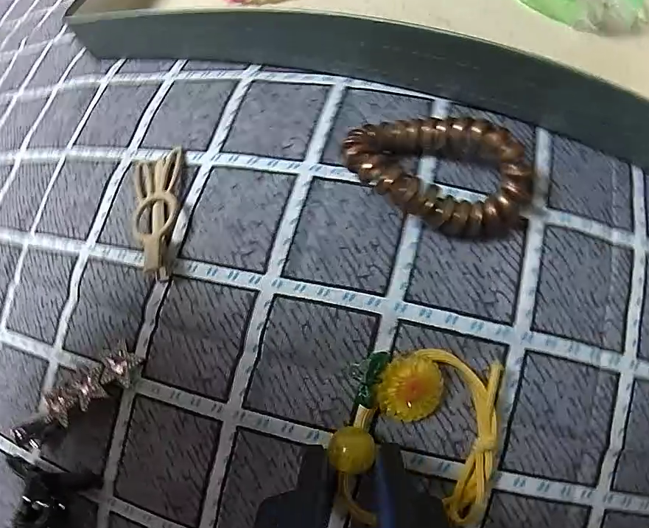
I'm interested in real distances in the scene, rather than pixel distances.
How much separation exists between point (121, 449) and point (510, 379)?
0.13 metres

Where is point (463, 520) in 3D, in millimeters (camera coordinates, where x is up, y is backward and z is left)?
(-72, -109, -40)

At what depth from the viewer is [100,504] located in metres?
0.13

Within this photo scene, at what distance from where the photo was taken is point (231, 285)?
0.482ft

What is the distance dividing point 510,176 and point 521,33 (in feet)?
0.28

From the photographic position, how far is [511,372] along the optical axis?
123mm

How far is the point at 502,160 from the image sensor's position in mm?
131

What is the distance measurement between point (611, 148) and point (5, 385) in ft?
0.84

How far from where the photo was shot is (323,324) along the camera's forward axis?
0.14m

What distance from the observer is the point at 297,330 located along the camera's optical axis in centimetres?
13.7

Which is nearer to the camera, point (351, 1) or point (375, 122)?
point (375, 122)

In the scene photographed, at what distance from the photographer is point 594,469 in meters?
0.11

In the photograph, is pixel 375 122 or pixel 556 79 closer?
pixel 556 79

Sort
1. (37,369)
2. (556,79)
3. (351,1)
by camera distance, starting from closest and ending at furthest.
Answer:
(556,79)
(37,369)
(351,1)

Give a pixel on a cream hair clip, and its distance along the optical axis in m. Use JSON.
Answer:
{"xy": [158, 207], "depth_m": 0.159}

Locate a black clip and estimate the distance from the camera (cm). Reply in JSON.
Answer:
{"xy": [46, 498], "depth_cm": 11.9}

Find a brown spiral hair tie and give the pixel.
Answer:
(440,175)

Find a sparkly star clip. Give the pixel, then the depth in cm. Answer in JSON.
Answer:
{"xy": [88, 393], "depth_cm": 13.5}

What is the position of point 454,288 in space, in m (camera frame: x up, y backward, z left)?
(-0.007, -0.134, -0.039)

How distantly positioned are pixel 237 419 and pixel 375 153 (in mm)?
91

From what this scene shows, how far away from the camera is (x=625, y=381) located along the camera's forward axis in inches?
4.53

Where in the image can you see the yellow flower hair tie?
(411,393)
